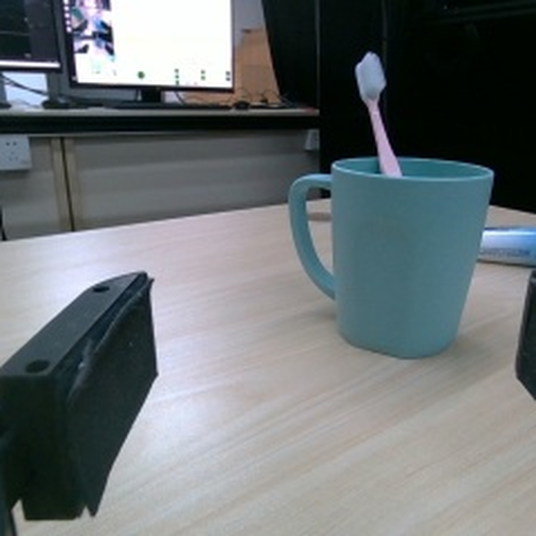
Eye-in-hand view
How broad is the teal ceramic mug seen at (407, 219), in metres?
approx. 0.107 m
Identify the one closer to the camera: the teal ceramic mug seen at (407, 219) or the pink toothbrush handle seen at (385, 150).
the teal ceramic mug
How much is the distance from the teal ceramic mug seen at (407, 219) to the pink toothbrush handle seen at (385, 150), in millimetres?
approx. 77 mm
